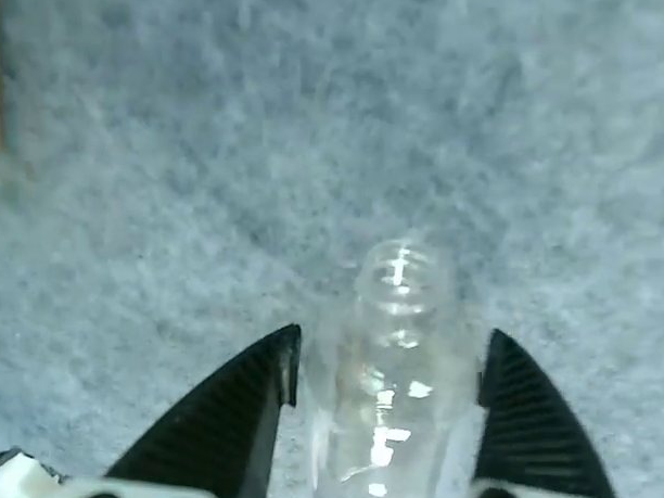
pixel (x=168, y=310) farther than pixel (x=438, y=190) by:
0.044 m.
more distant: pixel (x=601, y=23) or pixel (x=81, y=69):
Pixel (x=81, y=69).
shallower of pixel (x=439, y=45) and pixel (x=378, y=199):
Pixel (x=439, y=45).
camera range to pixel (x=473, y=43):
0.090 m.
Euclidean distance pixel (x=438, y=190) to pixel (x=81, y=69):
0.084 m.
